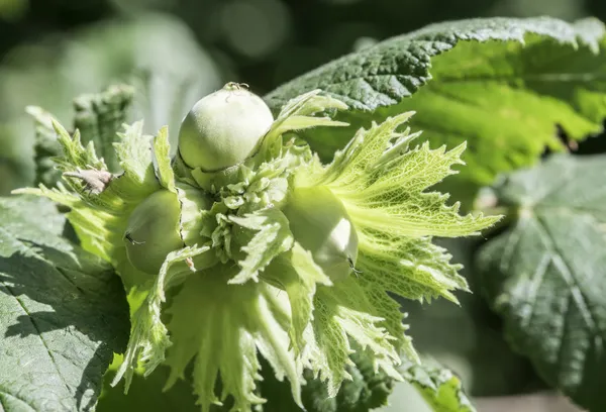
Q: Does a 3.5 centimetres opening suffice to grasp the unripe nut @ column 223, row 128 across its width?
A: yes
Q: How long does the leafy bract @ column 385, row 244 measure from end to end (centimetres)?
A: 5.0
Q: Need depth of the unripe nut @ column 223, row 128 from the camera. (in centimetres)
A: 21.6
